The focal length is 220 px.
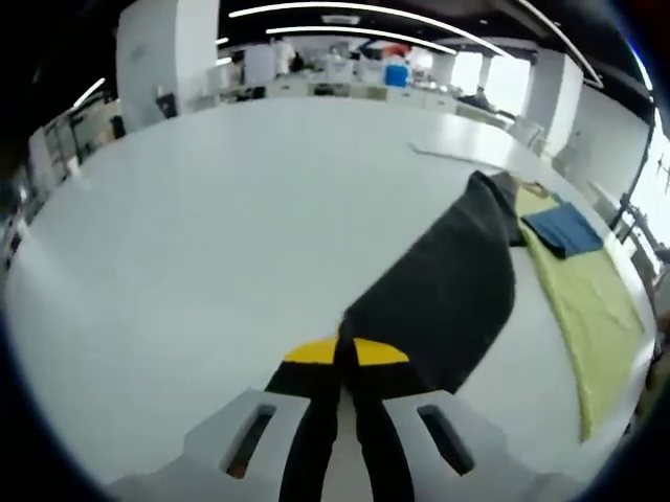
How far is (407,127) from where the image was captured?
18.95 inches

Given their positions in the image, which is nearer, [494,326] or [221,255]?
[494,326]

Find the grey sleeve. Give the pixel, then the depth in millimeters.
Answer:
(450, 282), 150 millimeters

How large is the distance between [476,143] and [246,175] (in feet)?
1.874

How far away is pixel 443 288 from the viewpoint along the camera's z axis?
5.78 inches

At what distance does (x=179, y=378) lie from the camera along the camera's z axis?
0.093 metres

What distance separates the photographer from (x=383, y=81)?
174.9 cm

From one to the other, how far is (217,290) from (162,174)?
307 millimetres

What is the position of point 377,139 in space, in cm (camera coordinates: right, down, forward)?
(6.3, -20.1, 37.8)

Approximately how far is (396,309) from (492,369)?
8.4cm

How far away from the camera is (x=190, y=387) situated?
91 mm

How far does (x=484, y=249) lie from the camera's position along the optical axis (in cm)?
17.2

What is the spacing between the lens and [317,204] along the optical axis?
21.9 cm

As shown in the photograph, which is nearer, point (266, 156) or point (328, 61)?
point (266, 156)

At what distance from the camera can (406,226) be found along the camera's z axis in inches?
8.01

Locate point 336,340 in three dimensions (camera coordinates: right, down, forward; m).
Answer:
(-0.004, 0.049, 0.111)

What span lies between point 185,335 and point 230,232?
0.332ft

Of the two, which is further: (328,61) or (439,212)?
(328,61)
